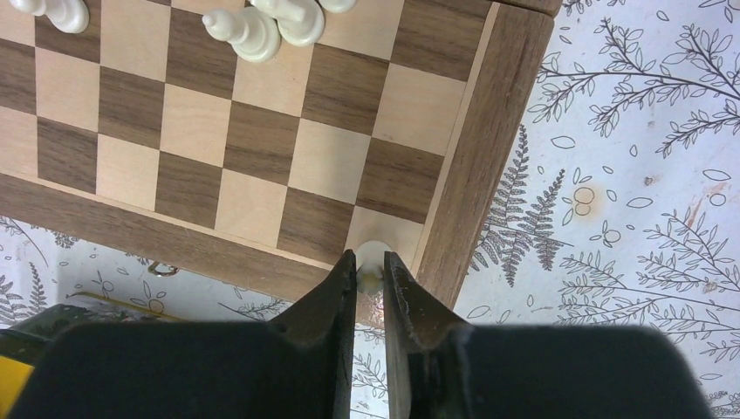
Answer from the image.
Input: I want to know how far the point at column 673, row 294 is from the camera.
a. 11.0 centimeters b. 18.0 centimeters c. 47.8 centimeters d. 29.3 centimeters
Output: b. 18.0 centimeters
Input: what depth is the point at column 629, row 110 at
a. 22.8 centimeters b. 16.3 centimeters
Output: b. 16.3 centimeters
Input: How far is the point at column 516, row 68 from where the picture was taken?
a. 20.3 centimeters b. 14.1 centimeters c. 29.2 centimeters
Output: b. 14.1 centimeters
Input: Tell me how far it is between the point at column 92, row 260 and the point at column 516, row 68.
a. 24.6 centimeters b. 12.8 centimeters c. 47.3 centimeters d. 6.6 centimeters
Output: a. 24.6 centimeters
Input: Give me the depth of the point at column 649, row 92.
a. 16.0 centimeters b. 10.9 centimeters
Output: a. 16.0 centimeters
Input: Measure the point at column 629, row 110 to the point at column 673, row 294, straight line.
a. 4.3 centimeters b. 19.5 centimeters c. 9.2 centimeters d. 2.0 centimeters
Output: c. 9.2 centimeters
